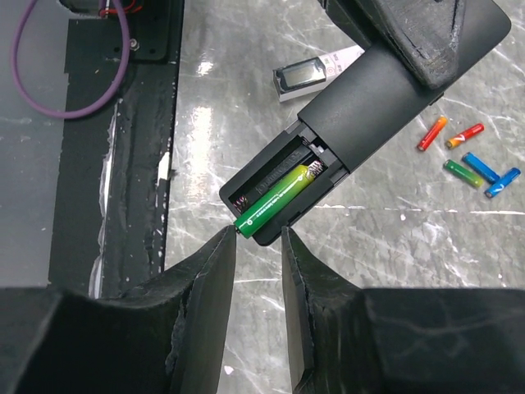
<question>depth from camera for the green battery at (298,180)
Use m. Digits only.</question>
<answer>0.150</answer>
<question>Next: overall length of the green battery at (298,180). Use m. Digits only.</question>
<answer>0.050</answer>
